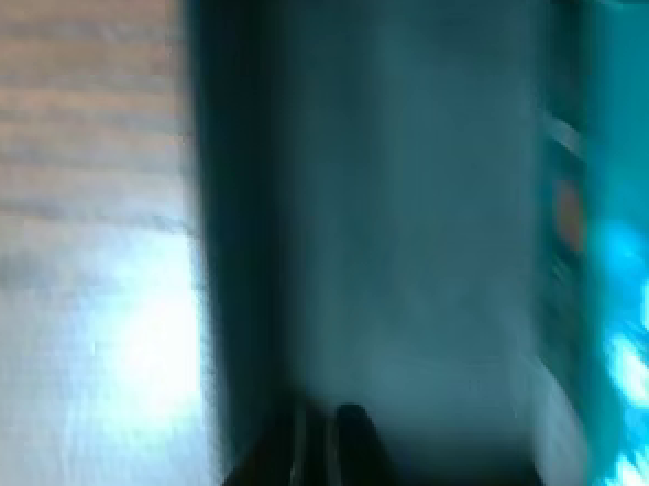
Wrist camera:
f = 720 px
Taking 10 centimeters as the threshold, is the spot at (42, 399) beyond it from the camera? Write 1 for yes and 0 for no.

1

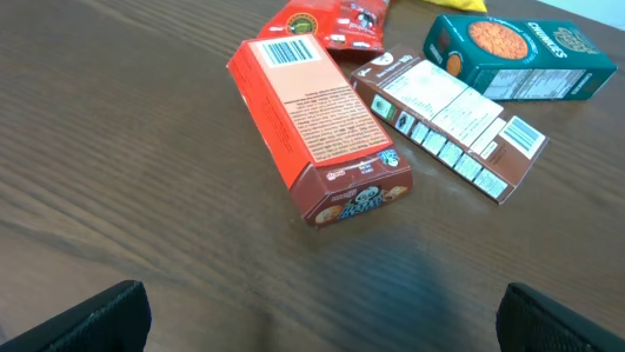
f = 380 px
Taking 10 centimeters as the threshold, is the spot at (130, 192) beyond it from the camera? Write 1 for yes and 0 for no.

1

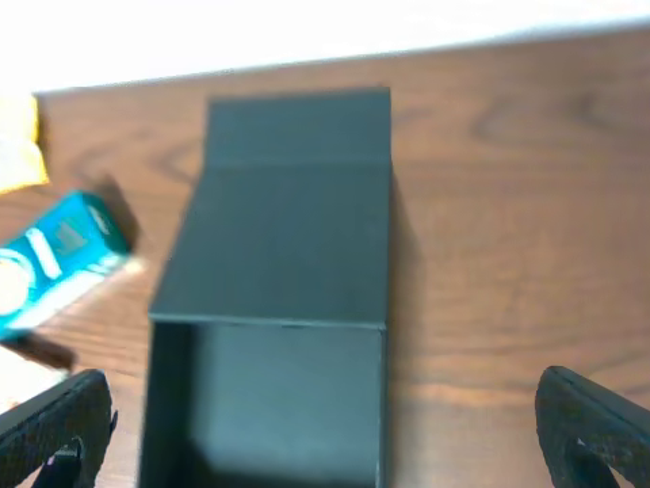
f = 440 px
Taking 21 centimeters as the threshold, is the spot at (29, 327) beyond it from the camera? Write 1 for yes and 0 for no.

1

